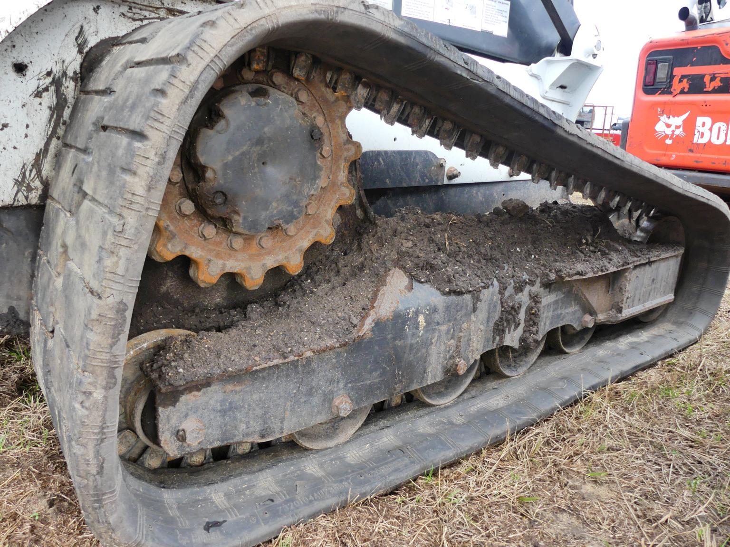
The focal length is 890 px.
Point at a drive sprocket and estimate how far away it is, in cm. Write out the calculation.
Location: (257, 172)
Opposite edges: (198, 284), (317, 62)
Span in the image = √((317 − 198)² + (284 − 62)²) = 252 px
Actual span ≈ 45.7 cm
Distance from the camera = focal length × actual span ÷ span in the image = 890 × 45.7 ÷ 252 = 161.4 cm
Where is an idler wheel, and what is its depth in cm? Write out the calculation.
Location: (140, 400)
Opposite edges: (136, 460), (146, 333)
Span in the image = √((146 − 136)² + (460 − 333)²) = 127 px
Actual span ≈ 23.9 cm
Distance from the camera = focal length × actual span ÷ span in the image = 890 × 23.9 ÷ 127 = 167.5 cm
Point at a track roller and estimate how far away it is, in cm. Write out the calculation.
Location: (331, 430)
Opposite edges: (298, 444), (369, 412)
Span in the image = √((369 − 298)² + (444 − 412)²) = 78 px
Actual span ≈ 17.2 cm
Distance from the camera = focal length × actual span ÷ span in the image = 890 × 17.2 ÷ 78 = 196.3 cm
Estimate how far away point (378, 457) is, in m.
1.928
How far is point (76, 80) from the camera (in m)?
1.585
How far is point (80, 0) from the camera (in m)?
1.563
